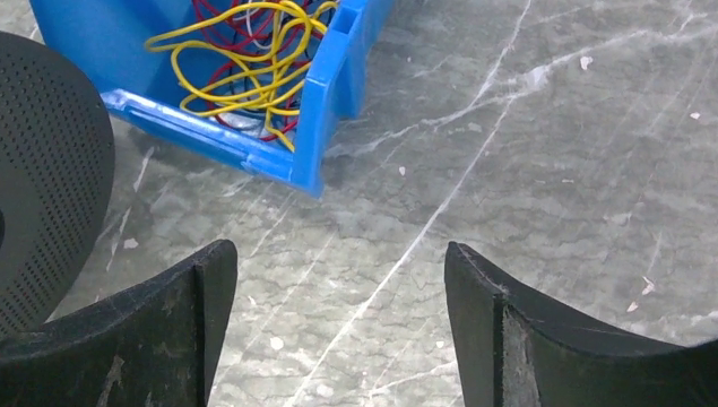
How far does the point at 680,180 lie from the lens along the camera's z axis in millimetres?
306

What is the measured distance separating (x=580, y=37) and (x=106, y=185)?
0.315 metres

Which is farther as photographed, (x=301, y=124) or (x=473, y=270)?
(x=301, y=124)

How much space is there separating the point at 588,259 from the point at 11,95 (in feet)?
1.022

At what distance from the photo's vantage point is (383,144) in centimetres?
31.5

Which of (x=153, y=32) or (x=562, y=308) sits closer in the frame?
(x=562, y=308)

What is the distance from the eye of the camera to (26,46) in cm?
19.7

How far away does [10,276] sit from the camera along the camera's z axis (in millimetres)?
249

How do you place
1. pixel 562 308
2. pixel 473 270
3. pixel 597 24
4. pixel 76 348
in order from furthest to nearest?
pixel 597 24, pixel 473 270, pixel 562 308, pixel 76 348

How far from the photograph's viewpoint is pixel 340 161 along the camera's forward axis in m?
0.314

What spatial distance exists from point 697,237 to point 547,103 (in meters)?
0.123

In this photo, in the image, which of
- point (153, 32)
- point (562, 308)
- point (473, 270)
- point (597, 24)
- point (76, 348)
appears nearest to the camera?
point (76, 348)

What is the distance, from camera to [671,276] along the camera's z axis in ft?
0.974

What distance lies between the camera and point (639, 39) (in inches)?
12.65

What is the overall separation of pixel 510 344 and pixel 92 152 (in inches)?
9.95

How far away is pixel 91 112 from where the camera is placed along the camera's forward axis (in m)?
0.252

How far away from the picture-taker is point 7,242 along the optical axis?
23.6 cm

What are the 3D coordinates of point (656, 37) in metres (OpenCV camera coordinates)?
(0.197, -0.110, 0.321)

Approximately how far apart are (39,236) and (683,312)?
0.368 metres

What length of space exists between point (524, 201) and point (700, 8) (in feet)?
0.595

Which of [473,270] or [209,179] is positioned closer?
[473,270]

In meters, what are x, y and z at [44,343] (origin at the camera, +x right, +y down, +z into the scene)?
(-0.049, 0.022, 0.076)

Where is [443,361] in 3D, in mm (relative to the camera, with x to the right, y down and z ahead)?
(50, 94, 293)
